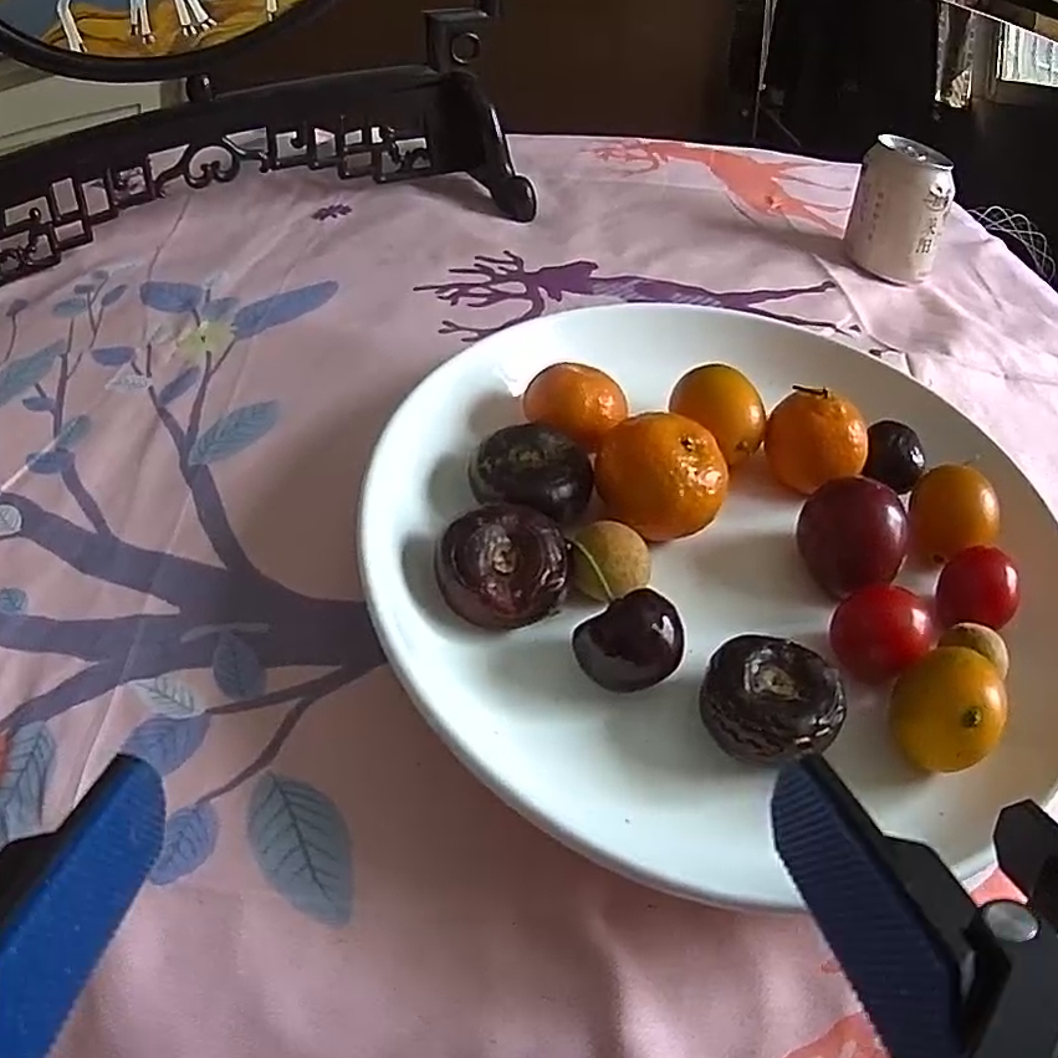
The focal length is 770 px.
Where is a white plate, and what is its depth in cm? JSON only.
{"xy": [627, 777], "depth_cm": 19.4}
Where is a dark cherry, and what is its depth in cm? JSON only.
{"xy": [634, 643], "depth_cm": 20.1}
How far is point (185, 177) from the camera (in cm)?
42.7
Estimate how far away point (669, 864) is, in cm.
15.2
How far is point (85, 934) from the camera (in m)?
0.08
